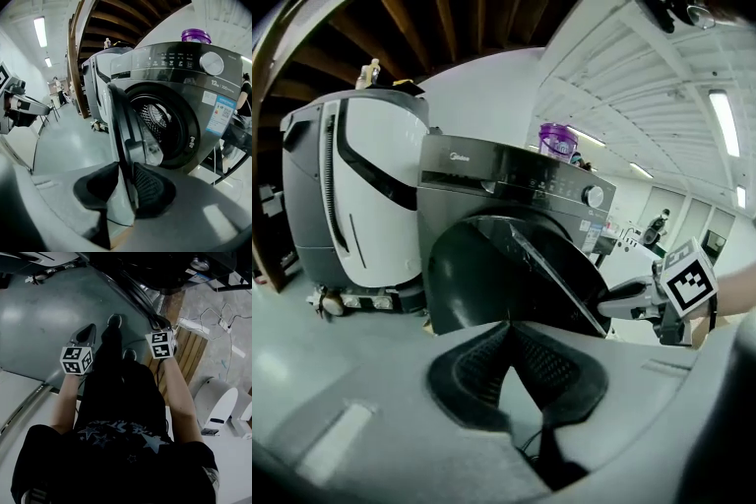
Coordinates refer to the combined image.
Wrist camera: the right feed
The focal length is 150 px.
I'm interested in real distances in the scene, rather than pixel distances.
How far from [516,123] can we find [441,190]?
1952mm

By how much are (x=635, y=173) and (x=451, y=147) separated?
637.1 centimetres

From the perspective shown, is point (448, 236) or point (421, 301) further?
point (421, 301)

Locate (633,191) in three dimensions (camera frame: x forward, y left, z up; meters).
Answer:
(4.188, -4.786, 2.262)

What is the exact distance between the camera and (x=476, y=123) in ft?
4.359

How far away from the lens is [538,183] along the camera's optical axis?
0.356 m

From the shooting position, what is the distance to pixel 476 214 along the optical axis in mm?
381

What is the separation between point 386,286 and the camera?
0.632m

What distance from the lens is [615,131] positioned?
2.317 m

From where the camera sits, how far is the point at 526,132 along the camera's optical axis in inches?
66.51

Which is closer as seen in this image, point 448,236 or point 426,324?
point 448,236

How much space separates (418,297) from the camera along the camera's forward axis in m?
0.708

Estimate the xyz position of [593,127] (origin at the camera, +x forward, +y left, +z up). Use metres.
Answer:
(2.594, -2.116, 3.018)

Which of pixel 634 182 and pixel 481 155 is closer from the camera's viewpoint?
pixel 481 155

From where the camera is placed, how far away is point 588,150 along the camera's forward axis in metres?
3.771

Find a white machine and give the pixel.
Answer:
(342, 198)

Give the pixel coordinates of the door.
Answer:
[511, 264]

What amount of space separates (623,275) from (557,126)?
2859mm

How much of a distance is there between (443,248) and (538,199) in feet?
0.921
